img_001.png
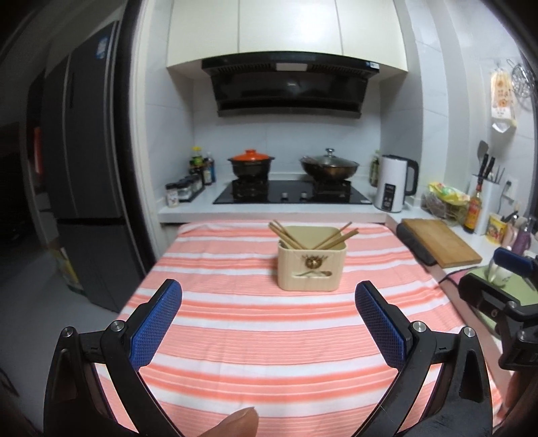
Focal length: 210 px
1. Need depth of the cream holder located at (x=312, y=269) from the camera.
46.2 centimetres
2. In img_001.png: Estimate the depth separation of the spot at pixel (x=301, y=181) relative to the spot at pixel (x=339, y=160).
27.1 centimetres
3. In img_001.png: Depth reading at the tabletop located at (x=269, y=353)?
33.6 centimetres
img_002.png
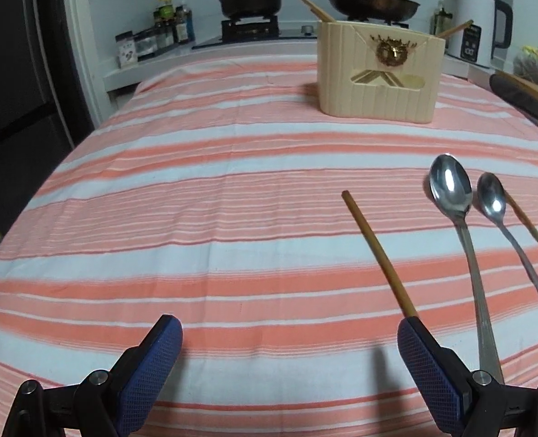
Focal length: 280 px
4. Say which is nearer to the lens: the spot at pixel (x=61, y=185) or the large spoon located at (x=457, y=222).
the large spoon located at (x=457, y=222)
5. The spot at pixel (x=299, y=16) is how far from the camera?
99.0 centimetres
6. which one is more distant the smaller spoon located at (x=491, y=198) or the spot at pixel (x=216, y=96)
the spot at pixel (x=216, y=96)
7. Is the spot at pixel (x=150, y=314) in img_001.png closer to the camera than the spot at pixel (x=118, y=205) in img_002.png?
yes
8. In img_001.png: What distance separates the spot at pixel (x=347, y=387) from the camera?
25.2 centimetres
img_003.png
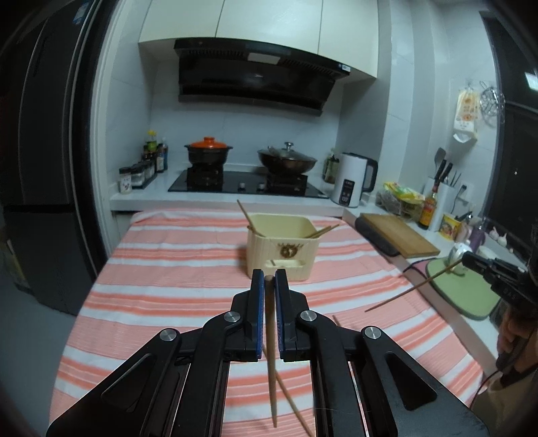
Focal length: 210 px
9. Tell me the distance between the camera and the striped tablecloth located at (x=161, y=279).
42.9 centimetres
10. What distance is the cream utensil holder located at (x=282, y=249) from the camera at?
45.0 centimetres
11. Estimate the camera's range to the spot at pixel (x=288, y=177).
105.7 centimetres
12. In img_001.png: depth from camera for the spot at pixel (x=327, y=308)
43.4 centimetres
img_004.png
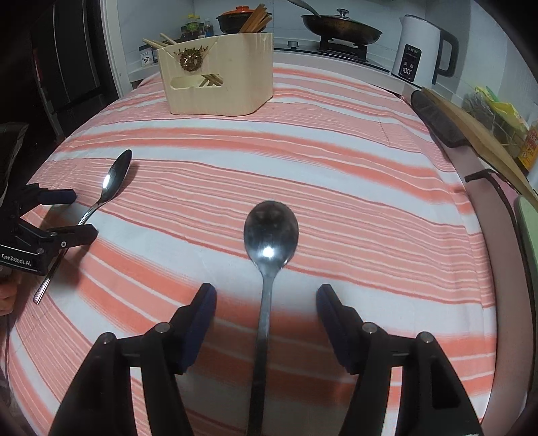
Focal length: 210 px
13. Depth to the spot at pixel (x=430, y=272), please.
12.2 centimetres
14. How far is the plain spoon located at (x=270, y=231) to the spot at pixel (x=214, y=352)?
8.1 centimetres
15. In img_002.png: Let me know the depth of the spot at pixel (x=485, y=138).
29.5 centimetres
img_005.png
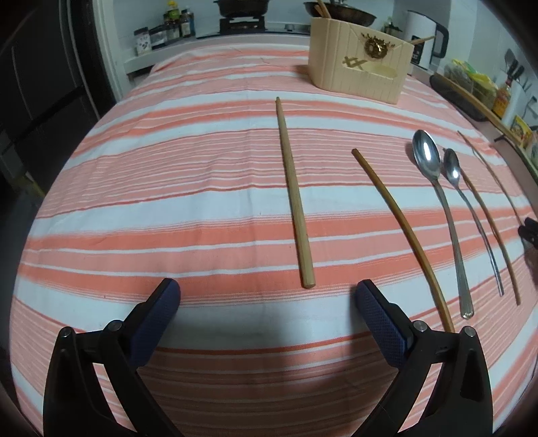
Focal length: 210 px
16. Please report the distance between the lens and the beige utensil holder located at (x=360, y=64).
22.0 centimetres
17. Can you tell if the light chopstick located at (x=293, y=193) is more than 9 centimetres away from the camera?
yes
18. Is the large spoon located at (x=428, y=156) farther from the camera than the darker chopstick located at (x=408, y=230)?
yes
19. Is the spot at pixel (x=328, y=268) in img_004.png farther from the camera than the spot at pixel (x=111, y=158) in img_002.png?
no
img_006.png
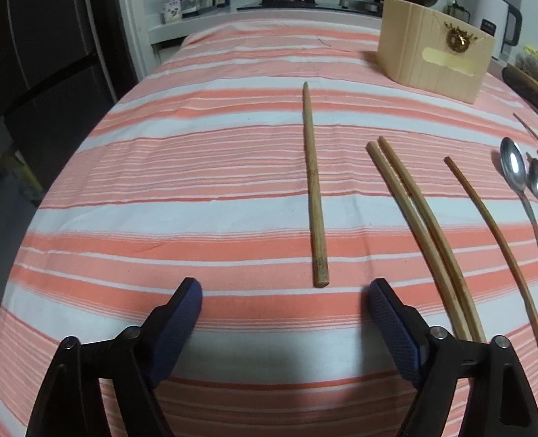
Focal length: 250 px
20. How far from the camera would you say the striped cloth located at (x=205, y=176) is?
16.6 centimetres
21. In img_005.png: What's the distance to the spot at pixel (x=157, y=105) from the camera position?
24.1 centimetres
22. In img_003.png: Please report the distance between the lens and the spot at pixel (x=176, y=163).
121.1 centimetres
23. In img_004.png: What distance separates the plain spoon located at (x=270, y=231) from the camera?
12.7 centimetres
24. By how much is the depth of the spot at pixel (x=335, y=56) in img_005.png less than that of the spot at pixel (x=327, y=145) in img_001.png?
103.1 centimetres
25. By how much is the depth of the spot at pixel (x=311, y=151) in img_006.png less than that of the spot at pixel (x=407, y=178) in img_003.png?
77.1 centimetres
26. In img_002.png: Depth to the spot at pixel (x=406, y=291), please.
14.5 centimetres
